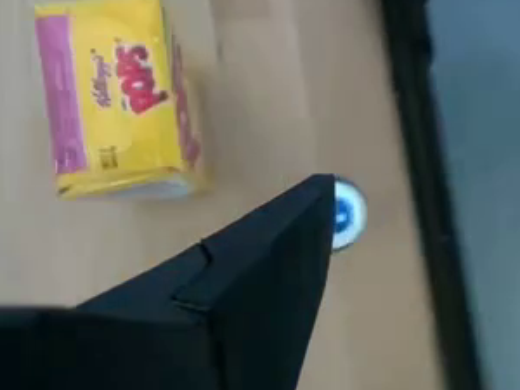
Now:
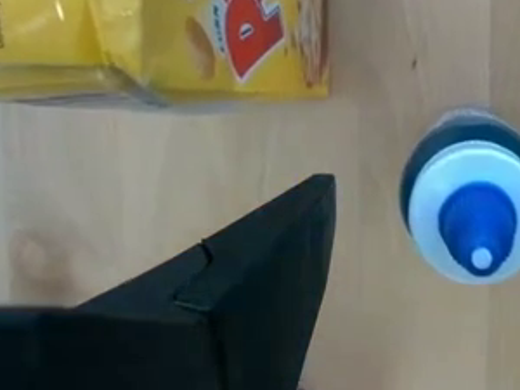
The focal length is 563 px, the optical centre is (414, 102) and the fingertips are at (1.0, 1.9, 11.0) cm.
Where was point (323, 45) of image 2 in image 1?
[205, 154]
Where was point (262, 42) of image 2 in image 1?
[194, 153]
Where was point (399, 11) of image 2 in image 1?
[251, 127]
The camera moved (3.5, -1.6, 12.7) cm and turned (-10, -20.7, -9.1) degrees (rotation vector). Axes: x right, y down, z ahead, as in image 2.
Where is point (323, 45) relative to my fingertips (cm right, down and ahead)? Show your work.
In image 1: (205, 154)
Lens distortion: small
Without the rotation = (205, 154) rotated by (10, 20.7, 9.1) degrees = (419, 39)
Disparity in x = 419 - 323 = 96 px
Pixels from centre = 419 - 414 = 5 px
Depth = (focal length × move right - pixels from centre × move ahead) / disparity = (563 × 3.5 - 5 × 12.7) / 96 = (1970.5 - 63.5) / 96 = 1907 / 96 = 19.9 cm
Right of the camera = (x - centre x) × depth / focal length = (323 - 414) × 19.9 / 563 = -3.2 cm
Down from the camera = (y - centre y) × depth / focal length = (45 - 102) × 19.9 / 563 = -2.0 cm
From the fingertips = (right, down, depth) - fingertips = (-3.2, -2.0, 19.9) - (1.0, 1.9, 11.0) = (-4.2, -3.9, 8.9) cm
If I closed now, would that point be between the fingertips? no
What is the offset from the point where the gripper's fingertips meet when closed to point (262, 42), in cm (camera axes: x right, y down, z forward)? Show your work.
In image 1: (194, 153)
Lens distortion: small
Without the rotation = (194, 153) rotated by (10, 20.7, 9.1) degrees = (410, 36)
Disparity in x = 410 - 262 = 148 px
Pixels from centre = 410 - 414 = -4 px
Depth = (focal length × move right - pixels from centre × move ahead) / disparity = (563 × 3.5 - (-4) × 12.7) / 148 = (1970.5 - (-50.8)) / 148 = 2021.3 / 148 = 13.7 cm
Right of the camera = (x - centre x) × depth / focal length = (262 - 414) × 13.7 / 563 = -3.7 cm
Down from the camera = (y - centre y) × depth / focal length = (42 - 102) × 13.7 / 563 = -1.5 cm
From the fingertips = (right, down, depth) - fingertips = (-3.7, -1.5, 13.7) - (1.0, 1.9, 11.0) = (-4.7, -3.4, 2.7) cm
If I closed now, would that point be between the fingertips? no
